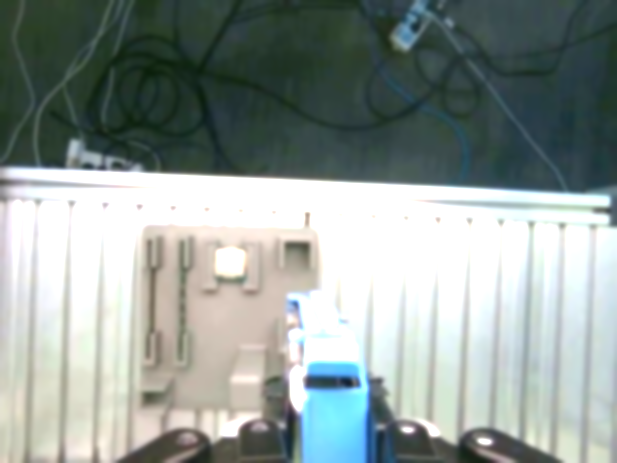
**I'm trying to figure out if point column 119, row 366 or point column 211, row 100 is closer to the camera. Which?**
point column 119, row 366

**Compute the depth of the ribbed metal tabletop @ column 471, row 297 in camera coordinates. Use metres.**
0.518 m

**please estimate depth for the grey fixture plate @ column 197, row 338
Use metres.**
0.491 m

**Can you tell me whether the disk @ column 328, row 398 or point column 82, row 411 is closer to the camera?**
the disk @ column 328, row 398

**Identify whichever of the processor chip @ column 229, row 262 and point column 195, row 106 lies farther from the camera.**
point column 195, row 106

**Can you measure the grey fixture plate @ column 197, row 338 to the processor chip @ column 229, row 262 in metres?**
0.099 m

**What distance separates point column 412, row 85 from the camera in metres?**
1.328 m

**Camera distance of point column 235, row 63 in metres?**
1.303 m

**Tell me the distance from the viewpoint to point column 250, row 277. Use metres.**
0.486 m

